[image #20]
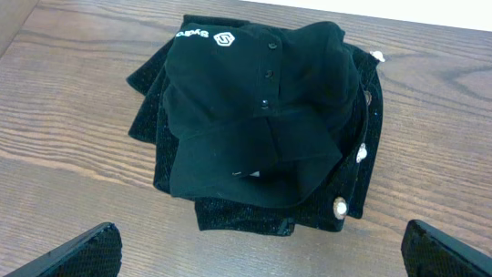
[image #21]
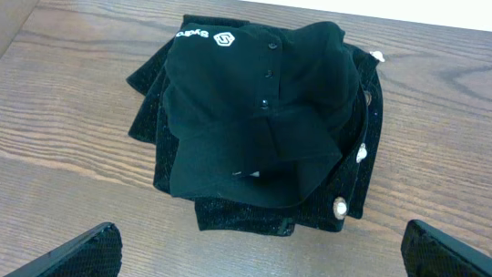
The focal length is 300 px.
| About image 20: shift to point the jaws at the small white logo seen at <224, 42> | left 3.7 cm / up 1.3 cm |
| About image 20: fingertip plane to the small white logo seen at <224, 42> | 29.1 cm |
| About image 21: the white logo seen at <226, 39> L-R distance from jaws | left 3.5 cm |
